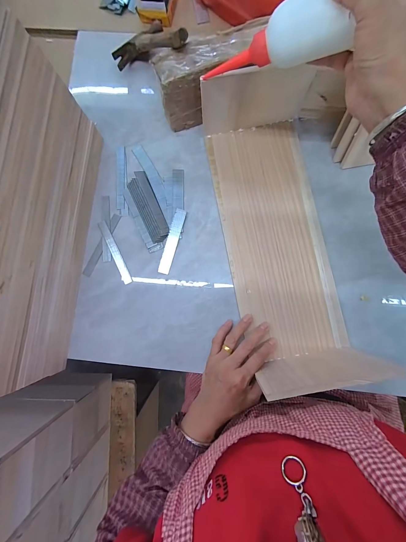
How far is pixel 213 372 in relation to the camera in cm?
33.7

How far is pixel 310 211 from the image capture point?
1.236ft

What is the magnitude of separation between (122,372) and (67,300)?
716mm

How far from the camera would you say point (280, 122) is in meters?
0.392

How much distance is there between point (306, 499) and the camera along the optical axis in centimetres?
18.4

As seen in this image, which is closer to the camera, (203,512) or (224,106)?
(203,512)

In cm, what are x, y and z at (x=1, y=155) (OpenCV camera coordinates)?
(-20.8, -11.9, 23.7)

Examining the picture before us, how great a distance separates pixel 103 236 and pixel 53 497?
0.446 meters

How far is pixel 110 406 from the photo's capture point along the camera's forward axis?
1.944ft

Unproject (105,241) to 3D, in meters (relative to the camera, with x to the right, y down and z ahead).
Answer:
(-0.167, -0.050, 0.393)

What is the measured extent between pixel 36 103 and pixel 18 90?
0.071ft

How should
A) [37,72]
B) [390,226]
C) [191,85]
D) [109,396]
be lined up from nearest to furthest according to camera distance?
[390,226] < [37,72] < [191,85] < [109,396]

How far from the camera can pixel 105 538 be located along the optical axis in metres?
0.264

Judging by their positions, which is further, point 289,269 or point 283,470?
point 289,269

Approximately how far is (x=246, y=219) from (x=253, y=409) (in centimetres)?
29.4

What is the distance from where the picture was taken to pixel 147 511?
10.97 inches

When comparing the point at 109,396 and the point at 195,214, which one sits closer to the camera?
the point at 195,214

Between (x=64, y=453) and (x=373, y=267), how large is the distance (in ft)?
2.032

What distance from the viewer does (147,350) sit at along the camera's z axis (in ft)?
1.230

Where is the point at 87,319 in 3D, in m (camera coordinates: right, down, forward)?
(-0.193, 0.081, 0.382)

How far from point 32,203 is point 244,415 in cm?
40.3

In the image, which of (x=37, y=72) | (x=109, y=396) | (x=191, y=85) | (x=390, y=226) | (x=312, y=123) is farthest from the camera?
(x=109, y=396)

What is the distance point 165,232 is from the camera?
1.262 ft
